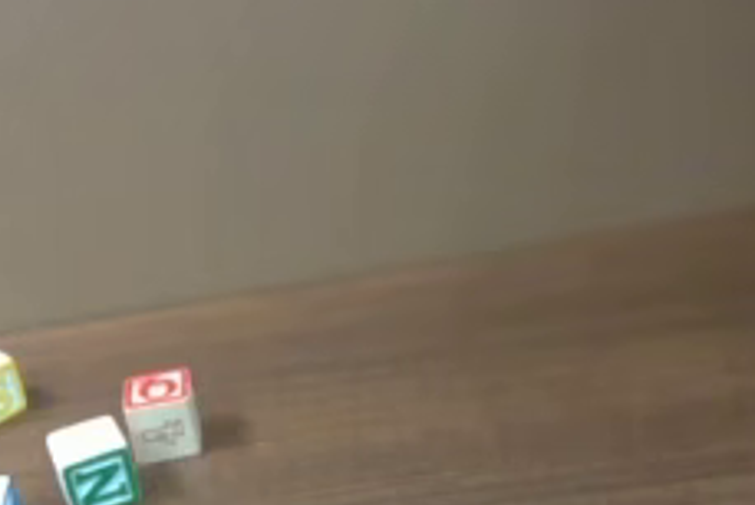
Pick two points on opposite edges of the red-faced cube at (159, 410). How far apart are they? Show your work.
Actual span ≈ 3.7 cm
Endpoints: (153, 375), (169, 456)
Span in pixels = sqrt((169 - 153)^2 + (456 - 375)^2) = 83 px
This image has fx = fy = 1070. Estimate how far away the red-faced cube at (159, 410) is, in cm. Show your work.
Depth = focal length * actual span / span in pixels = 1070 * 3.7 / 83 = 47.7 cm
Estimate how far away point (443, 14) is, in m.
0.573
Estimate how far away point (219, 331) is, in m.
0.596
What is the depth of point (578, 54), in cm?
58.6
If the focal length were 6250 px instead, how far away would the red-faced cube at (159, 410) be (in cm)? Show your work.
Depth = focal length * actual span / span in pixels = 6250 * 3.7 / 83 = 278.6 cm
